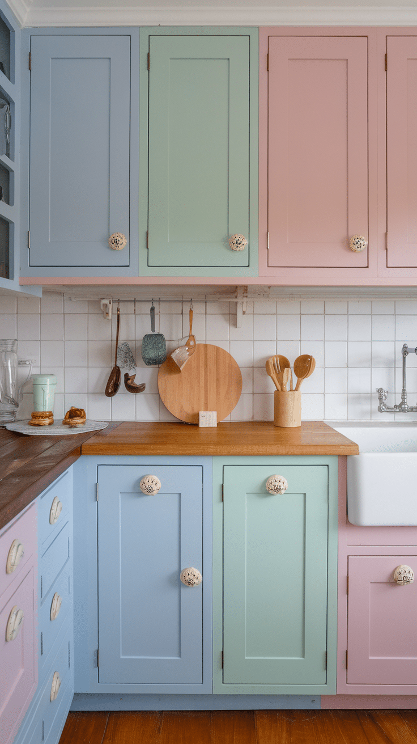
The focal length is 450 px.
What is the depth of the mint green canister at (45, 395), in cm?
184.5
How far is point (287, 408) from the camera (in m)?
1.809
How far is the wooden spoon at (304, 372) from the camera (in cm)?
188.3
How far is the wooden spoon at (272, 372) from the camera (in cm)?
188.3
